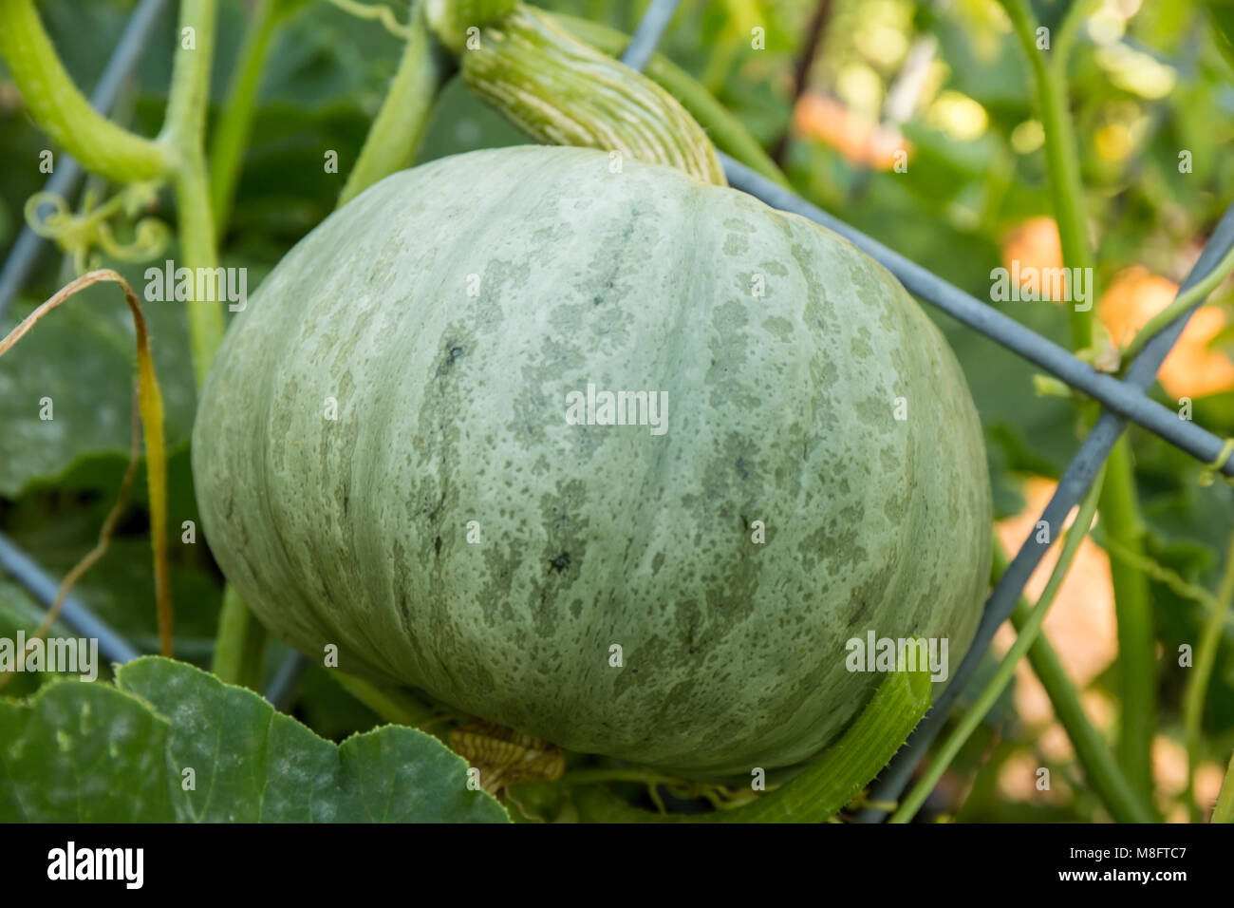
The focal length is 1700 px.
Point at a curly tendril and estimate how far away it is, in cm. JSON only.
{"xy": [100, 226], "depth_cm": 55.1}
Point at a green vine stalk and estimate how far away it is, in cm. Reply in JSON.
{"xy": [1003, 666], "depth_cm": 44.5}
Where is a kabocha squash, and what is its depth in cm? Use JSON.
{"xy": [575, 500], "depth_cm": 38.4}
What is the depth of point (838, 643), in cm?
40.4
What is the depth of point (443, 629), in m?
0.395
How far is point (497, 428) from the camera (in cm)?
38.5
